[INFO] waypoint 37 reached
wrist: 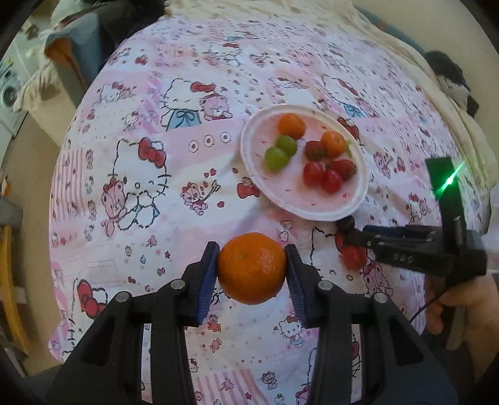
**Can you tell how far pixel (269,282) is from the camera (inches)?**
3.7 in

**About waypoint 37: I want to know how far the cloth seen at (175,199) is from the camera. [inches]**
8.5 in

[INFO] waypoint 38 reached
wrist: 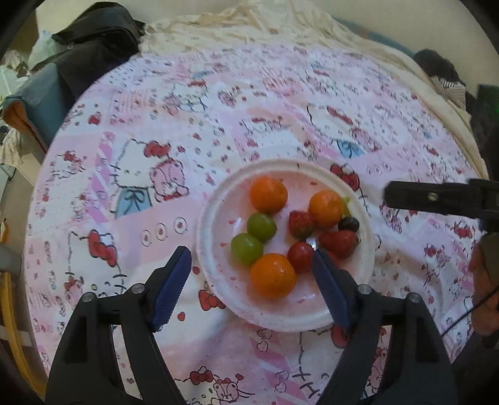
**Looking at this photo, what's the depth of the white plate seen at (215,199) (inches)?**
8.0 in

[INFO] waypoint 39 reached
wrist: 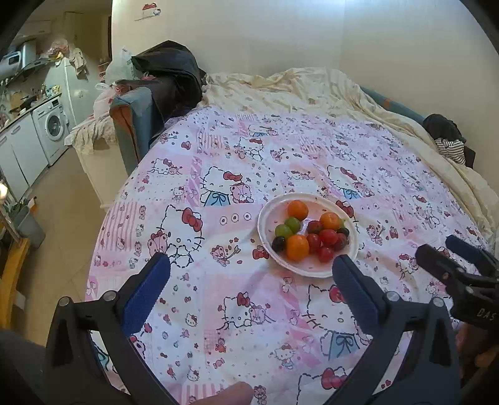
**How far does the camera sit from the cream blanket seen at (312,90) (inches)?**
47.8 in

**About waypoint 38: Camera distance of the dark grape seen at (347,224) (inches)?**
7.8 in

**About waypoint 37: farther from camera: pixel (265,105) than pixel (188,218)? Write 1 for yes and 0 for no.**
1

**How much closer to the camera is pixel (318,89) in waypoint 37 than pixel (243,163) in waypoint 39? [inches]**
6.9 in

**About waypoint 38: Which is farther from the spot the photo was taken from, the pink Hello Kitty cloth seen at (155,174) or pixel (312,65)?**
pixel (312,65)

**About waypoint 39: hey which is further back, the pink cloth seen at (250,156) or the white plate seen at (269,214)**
the pink cloth

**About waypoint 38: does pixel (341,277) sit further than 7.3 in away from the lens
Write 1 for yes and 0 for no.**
0

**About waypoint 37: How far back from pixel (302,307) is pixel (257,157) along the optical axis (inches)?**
7.4 in

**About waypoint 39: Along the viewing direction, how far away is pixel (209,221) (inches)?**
13.6 in

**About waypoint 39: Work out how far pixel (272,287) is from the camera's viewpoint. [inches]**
10.5 in

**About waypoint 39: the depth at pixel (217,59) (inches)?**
47.8 in

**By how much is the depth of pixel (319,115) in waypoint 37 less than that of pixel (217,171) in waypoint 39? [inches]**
6.4 in

